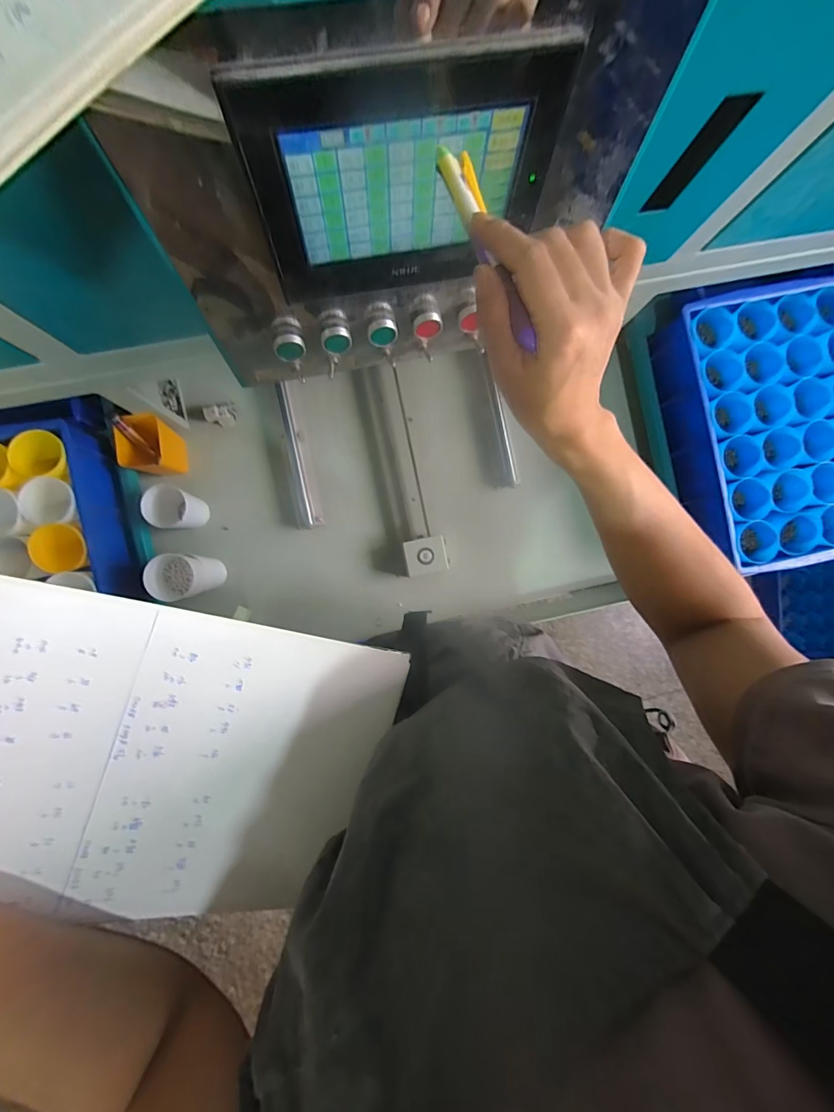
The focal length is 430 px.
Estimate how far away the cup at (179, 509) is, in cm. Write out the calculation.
Endpoints: (139, 506), (209, 506)
Physical span ≈ 11.0 cm
Span in the image = 209 − 139 = 70 px
Distance = focal length × physical span / span in the image = 430 × 11.0 / 70 = 67.6 cm
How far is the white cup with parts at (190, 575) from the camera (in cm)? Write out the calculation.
Endpoints: (142, 578), (227, 578)
Physical span ≈ 12.8 cm
Span in the image = 227 − 142 = 85 px
Distance = focal length × physical span / span in the image = 430 × 12.8 / 85 = 64.8 cm
